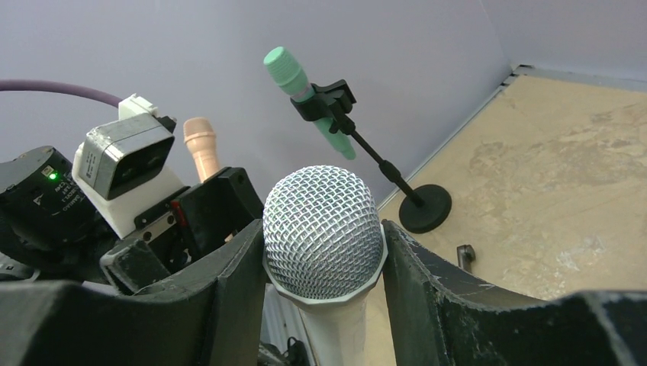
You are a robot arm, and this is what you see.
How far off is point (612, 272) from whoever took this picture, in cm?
I'd say 39.7 centimetres.
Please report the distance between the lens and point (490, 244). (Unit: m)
Maybe 0.523 metres.
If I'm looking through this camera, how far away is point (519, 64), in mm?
Approximately 747 millimetres.
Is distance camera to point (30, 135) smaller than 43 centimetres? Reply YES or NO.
NO
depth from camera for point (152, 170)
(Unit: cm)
Depth: 21.5 centimetres.
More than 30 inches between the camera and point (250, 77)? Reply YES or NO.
NO
